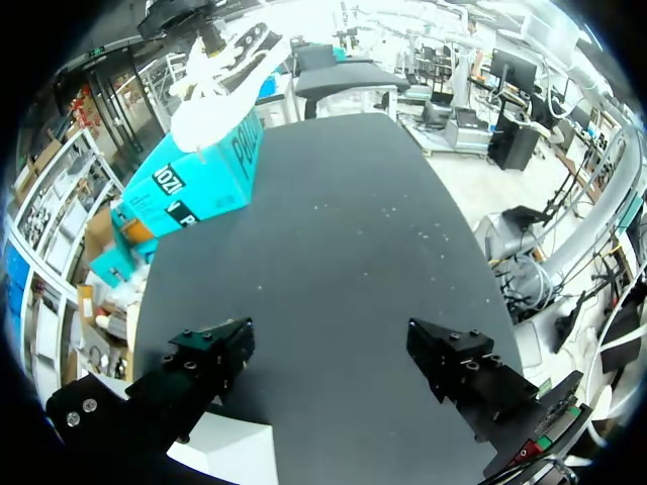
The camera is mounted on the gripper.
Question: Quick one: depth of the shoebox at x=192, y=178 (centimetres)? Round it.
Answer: About 32 cm.

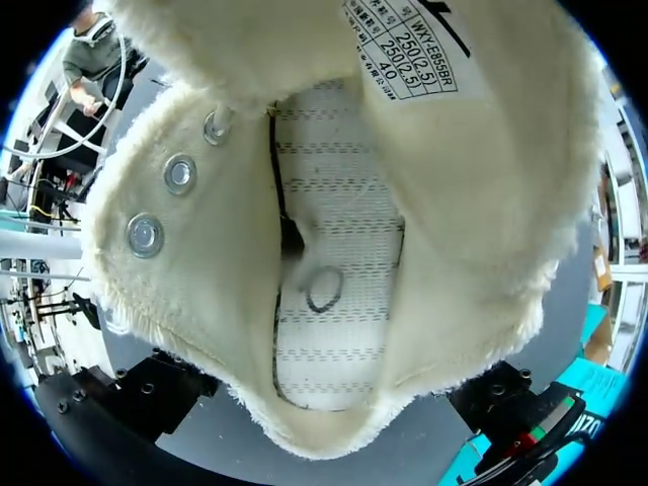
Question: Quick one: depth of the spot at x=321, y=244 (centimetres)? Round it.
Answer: About 12 cm.

